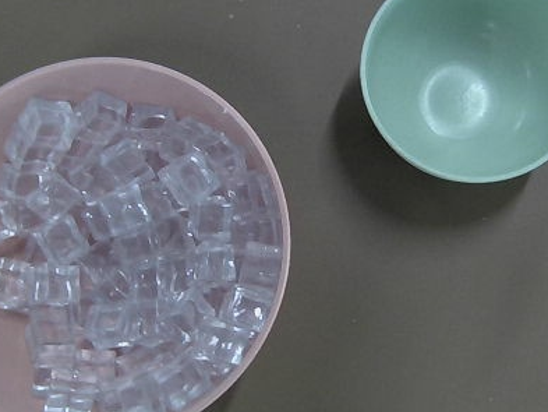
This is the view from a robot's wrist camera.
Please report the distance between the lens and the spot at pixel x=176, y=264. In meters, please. About 0.377 m.
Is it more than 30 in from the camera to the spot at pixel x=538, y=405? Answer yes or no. No.
